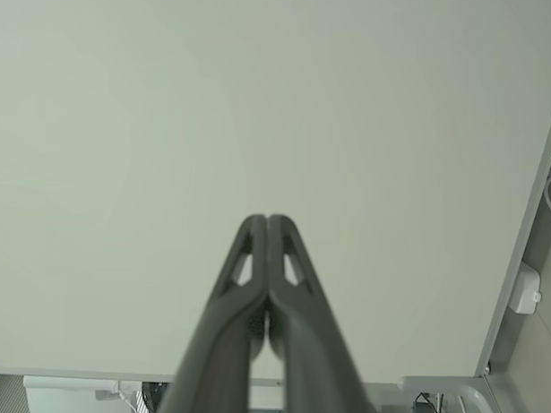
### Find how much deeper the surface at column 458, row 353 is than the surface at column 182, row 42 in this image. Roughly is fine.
290 mm.

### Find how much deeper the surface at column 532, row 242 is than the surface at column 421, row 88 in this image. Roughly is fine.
214 mm.

